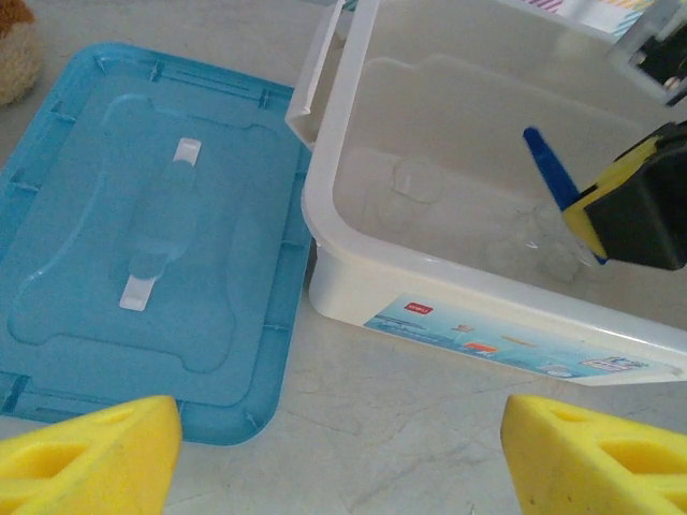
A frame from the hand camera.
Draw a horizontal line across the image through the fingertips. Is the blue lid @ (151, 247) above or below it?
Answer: Above
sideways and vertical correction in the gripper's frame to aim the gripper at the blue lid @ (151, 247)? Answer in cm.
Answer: 15.2 cm left and 7.0 cm down
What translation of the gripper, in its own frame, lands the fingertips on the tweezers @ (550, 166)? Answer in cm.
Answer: 13.9 cm right, 0.7 cm up and 20.4 cm forward
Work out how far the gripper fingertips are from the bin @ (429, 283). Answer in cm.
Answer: About 11.1 cm
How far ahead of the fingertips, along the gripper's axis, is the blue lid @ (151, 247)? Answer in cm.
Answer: About 24.5 cm
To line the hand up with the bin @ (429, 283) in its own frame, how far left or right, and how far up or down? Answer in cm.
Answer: 4.2 cm right and 2.3 cm down
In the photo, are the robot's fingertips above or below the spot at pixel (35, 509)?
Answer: Above
